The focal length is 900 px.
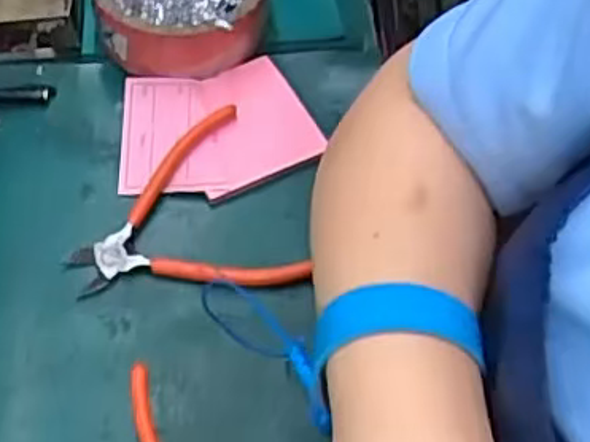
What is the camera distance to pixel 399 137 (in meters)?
0.355

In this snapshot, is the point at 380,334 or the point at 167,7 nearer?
the point at 380,334

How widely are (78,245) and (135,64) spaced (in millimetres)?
129

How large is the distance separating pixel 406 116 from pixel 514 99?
2.20 inches

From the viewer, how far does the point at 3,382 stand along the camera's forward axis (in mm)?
497

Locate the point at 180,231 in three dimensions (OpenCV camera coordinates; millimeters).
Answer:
(-70, 6, 544)

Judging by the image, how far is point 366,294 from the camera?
307mm

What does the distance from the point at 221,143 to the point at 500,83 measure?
27.9 centimetres

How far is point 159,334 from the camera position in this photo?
1.717 feet

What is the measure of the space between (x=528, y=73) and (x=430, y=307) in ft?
0.272

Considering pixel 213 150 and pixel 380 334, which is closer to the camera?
pixel 380 334

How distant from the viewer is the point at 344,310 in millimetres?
309

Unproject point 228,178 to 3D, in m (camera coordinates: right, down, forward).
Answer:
(-0.043, -0.027, 0.560)

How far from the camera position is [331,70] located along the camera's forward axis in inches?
24.41

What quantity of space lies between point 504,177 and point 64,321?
0.286 metres

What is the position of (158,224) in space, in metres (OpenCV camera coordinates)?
(-0.084, 0.002, 0.545)

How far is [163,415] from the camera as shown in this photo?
0.498 metres

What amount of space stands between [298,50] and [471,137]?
31.7cm

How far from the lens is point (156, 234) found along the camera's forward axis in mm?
540

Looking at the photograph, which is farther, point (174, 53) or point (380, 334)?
point (174, 53)

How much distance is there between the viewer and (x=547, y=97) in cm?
30.0
